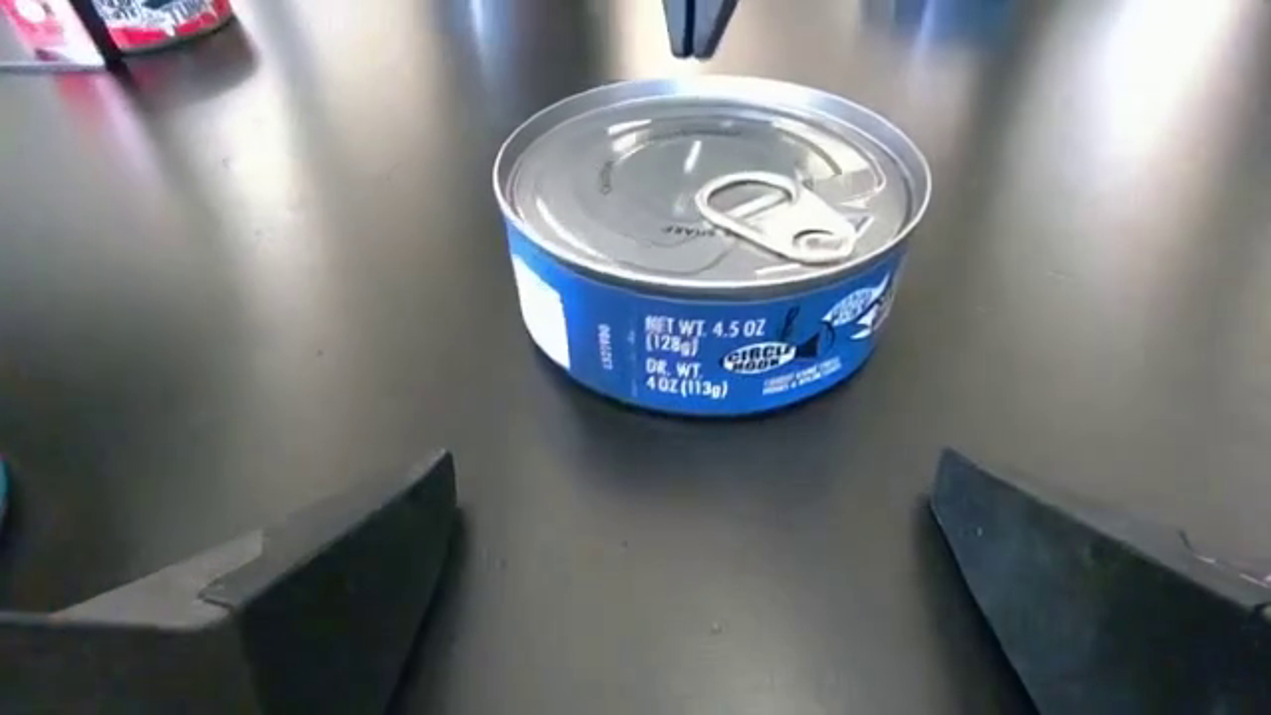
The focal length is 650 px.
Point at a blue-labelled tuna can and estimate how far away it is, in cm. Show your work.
Pixel: (709, 251)
Opposite edges: (509, 246), (904, 246)
Span in pixels = 904 - 509 = 395 px
True span ≈ 7.1 cm
Depth = focal length * true span / span in pixels = 650 * 7.1 / 395 = 11.7 cm
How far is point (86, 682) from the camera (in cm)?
4.3
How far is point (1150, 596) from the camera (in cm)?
6.7
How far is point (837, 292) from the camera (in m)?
0.109
